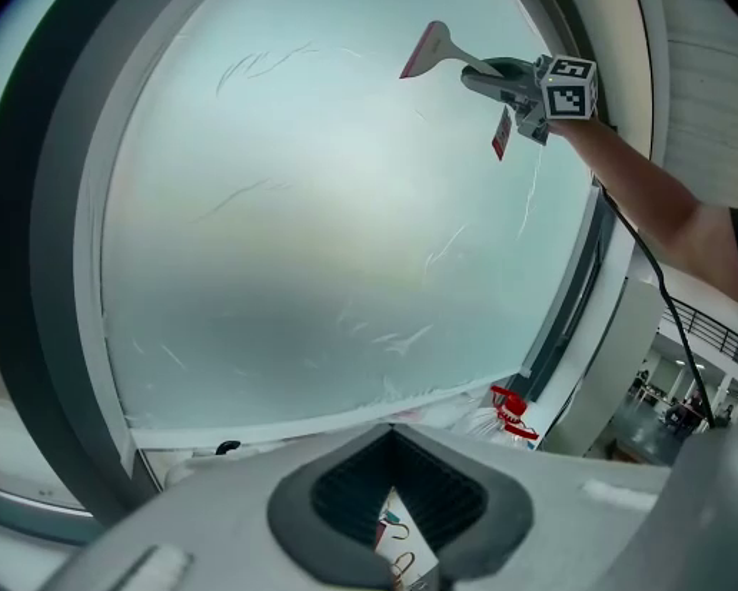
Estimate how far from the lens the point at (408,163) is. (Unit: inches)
12.0 inches
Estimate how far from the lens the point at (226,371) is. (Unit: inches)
10.7 inches
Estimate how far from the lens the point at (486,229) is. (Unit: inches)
17.7 inches
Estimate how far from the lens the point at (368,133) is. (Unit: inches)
10.2 inches
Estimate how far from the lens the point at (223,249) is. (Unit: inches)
9.0 inches
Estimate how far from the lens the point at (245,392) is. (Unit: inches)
11.6 inches
